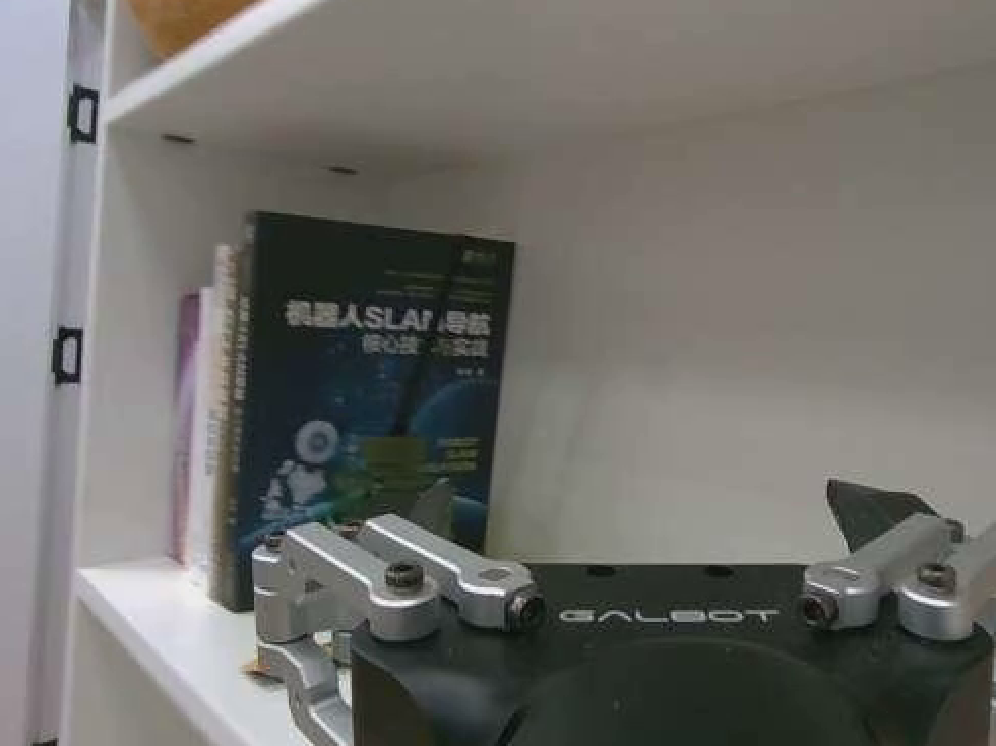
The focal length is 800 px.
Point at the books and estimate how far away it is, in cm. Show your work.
Location: (358, 397)
Edge pixels: (231, 408), (492, 437)
Apparent span = √((492 − 231)² + (437 − 408)²) = 263 px
Actual span ≈ 18.8 cm
Distance = focal length × actual span / apparent span = 800 × 18.8 / 263 = 57.2 cm
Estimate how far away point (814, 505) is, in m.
0.42
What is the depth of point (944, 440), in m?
0.38
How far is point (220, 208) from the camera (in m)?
0.65
